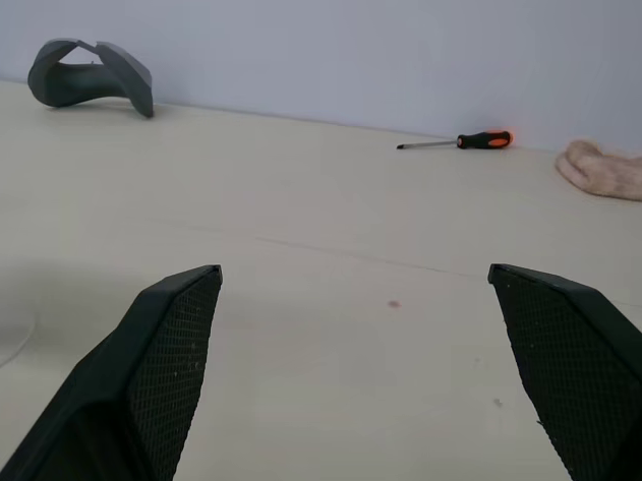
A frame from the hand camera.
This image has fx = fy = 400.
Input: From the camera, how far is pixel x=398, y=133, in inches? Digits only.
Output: 24.0
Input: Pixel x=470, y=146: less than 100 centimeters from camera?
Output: Yes
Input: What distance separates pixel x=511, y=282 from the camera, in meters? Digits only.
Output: 0.094
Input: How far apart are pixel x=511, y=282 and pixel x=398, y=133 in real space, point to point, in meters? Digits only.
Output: 0.548
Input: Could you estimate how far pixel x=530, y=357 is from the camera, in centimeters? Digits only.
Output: 8.5
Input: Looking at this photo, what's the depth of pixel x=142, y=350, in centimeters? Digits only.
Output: 6.2
